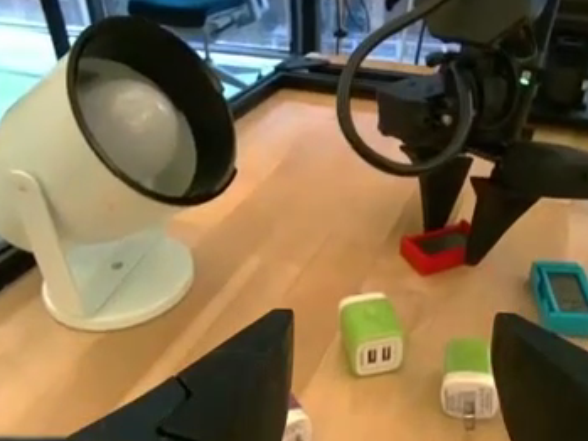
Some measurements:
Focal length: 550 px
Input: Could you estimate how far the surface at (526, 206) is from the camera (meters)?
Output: Roughly 0.372 m
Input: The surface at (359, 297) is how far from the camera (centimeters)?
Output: Roughly 33.6 cm
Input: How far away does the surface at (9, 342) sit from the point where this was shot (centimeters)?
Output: Roughly 36.3 cm
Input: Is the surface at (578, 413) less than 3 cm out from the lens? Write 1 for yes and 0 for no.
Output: 0
